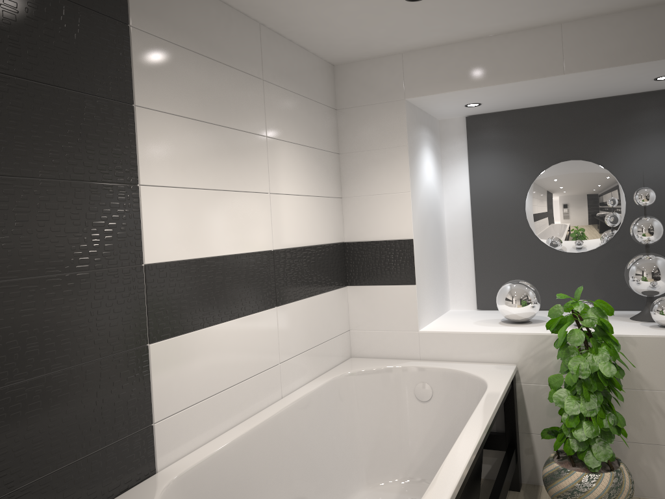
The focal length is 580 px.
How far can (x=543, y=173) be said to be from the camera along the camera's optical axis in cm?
391

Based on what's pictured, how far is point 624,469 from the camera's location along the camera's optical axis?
9.05ft

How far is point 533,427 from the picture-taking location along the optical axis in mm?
3207

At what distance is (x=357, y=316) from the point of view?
11.9 ft

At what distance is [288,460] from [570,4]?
8.46ft

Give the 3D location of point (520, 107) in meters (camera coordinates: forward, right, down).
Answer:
(3.94, 1.29, -0.84)

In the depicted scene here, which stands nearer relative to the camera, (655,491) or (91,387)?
(91,387)

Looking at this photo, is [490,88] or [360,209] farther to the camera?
[360,209]

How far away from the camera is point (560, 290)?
3.90 m

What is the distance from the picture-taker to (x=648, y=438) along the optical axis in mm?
2976

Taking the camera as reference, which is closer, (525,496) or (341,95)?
(525,496)

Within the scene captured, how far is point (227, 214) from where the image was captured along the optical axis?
8.19 feet

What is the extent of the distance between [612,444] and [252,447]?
194cm

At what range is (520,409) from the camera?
3.23 meters

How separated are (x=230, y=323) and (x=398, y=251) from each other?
136cm

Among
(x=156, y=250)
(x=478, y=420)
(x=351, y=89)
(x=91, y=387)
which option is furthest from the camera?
(x=351, y=89)

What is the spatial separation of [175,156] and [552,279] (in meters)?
2.78

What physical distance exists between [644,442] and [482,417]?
47.5 inches

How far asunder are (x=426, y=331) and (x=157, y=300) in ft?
6.10

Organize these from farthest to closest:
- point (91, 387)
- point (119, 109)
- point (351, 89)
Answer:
1. point (351, 89)
2. point (119, 109)
3. point (91, 387)

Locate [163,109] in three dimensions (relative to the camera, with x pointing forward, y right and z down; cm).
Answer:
(215, -63, -45)

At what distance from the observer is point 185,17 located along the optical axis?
2.30 meters

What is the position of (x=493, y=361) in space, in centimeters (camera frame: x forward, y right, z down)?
(329, 92, 75)
